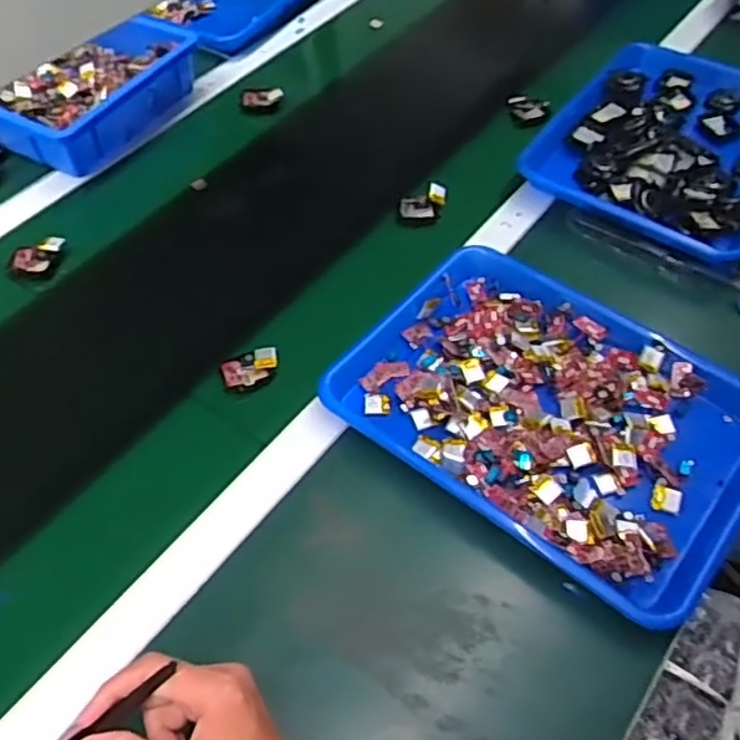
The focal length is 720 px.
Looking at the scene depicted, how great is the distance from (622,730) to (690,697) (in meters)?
0.304

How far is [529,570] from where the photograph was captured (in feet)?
1.724

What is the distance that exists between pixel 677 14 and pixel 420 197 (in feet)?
1.846

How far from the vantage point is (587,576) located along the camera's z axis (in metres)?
0.505

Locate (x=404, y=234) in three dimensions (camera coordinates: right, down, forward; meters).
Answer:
(0.036, -0.142, 0.776)

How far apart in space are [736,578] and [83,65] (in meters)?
1.146

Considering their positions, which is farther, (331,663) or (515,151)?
(515,151)

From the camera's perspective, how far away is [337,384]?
0.613 metres

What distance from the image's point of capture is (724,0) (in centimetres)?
104.0

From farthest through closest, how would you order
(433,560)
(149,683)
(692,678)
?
(692,678)
(433,560)
(149,683)

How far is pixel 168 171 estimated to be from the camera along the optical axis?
833mm

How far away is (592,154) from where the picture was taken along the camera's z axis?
0.823 meters

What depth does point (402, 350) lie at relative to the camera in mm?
654

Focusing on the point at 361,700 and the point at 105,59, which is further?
the point at 105,59

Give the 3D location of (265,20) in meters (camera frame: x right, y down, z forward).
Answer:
(-0.144, -0.478, 1.023)

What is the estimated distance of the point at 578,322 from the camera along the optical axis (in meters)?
0.668

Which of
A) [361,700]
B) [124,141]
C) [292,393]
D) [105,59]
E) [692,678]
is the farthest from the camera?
[105,59]

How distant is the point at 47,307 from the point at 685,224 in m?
0.853

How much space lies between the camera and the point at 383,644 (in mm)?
500

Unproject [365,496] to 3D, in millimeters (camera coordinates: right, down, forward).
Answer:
(-4, 101, 566)

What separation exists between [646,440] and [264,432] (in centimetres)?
31.3

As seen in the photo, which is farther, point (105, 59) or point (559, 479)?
point (105, 59)

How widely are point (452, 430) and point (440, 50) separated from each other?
4.227 ft
